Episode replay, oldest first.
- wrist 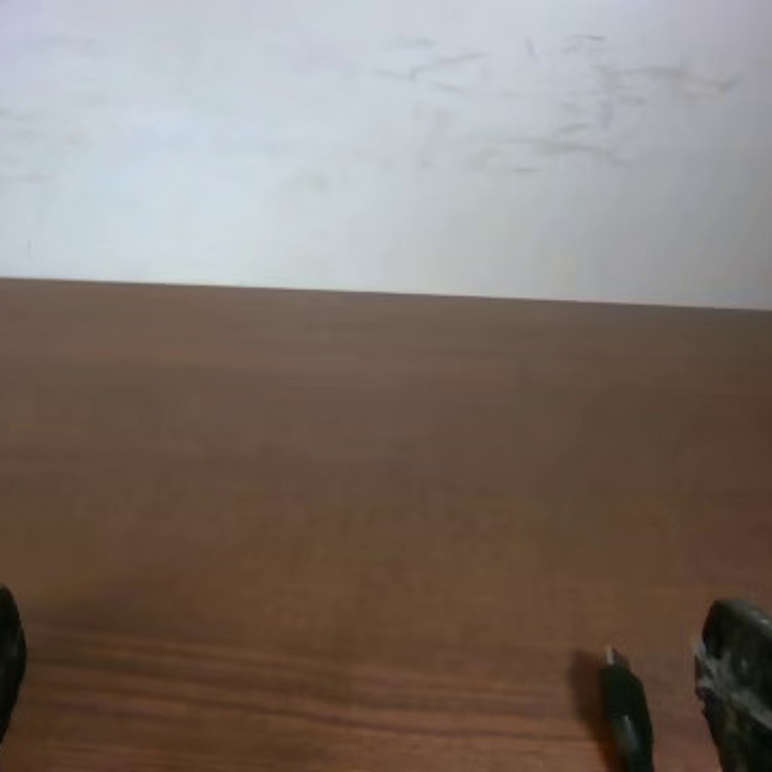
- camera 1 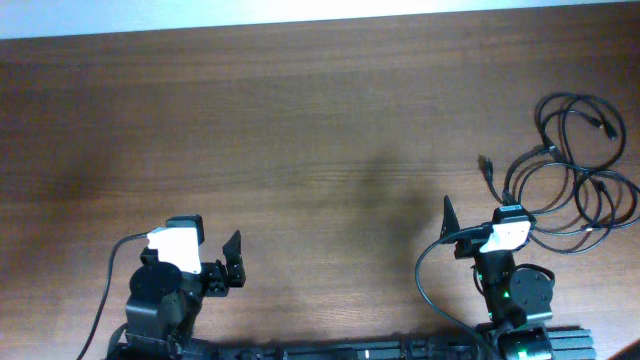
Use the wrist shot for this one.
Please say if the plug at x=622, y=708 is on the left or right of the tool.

right

